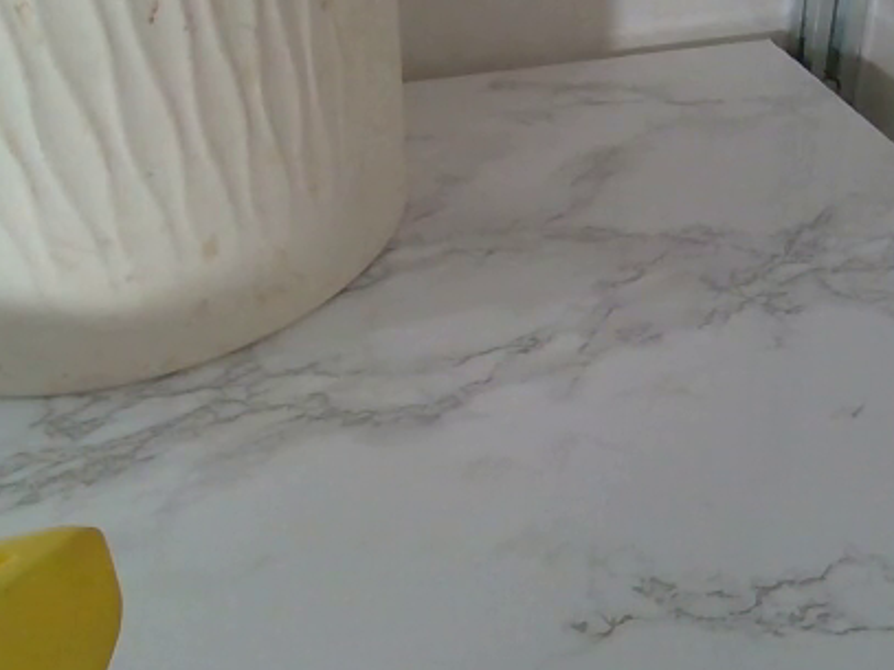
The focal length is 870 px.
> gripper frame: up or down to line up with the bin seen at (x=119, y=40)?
up
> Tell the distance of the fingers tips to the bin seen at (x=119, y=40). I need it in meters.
0.188
